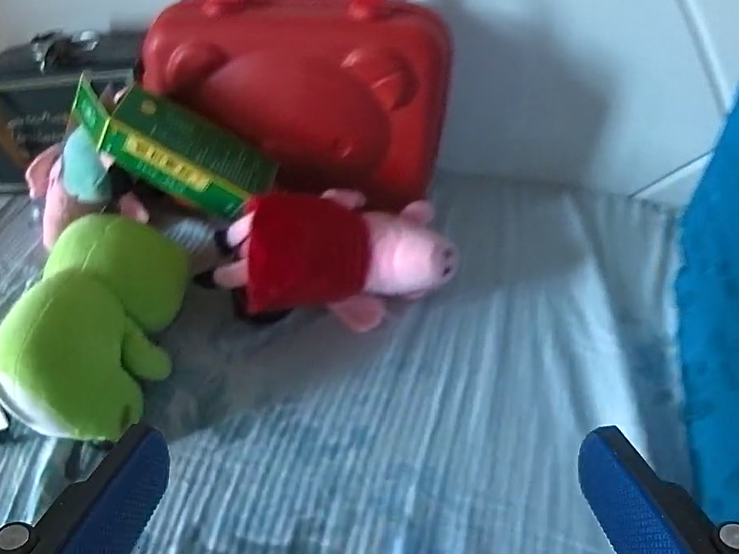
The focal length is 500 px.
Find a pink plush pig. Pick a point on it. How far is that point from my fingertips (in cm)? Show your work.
Where the fingertips would meet: at (379, 421), depth ≈ 12.9 cm
Pink plush pig: at (301, 251), depth ≈ 37.9 cm
Ahead = object depth - fingertip depth = 37.9 - 12.9 = 25.0 cm
Right of the fingertips ≈ -5.8 cm
Down from the fingertips ≈ -6.1 cm
Distance = sqrt(ahead^2 + right^2 + down^2) = sqrt(25.0^2 + (-5.8)^2 + (-6.1)^2) = 26.4 cm
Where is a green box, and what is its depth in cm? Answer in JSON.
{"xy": [162, 141], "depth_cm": 36.7}
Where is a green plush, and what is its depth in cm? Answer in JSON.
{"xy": [71, 350], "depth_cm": 29.5}
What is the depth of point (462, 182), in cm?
63.1
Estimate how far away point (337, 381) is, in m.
0.406
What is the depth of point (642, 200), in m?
0.655
